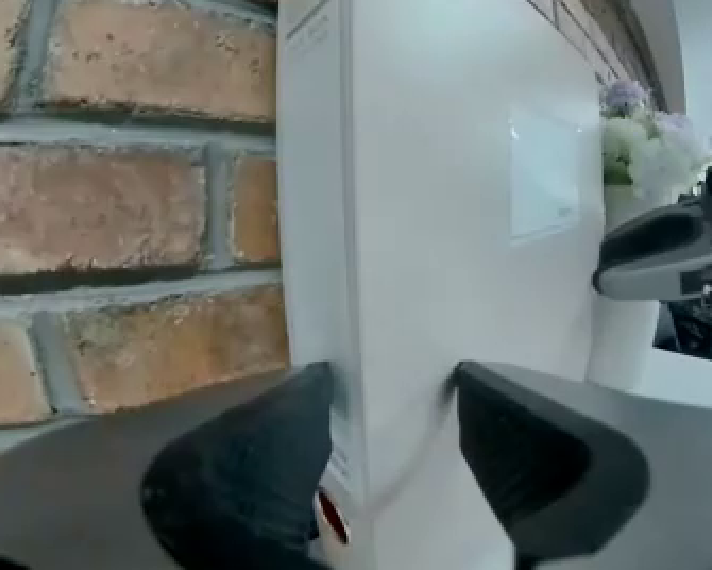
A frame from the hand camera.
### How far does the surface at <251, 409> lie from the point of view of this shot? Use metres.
~0.075 m.

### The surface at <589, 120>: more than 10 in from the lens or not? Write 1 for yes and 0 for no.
0

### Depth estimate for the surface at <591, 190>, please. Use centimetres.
~15.2 cm.

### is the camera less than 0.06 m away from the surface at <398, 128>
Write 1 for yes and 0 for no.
0

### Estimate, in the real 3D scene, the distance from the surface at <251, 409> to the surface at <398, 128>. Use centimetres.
~8.3 cm.

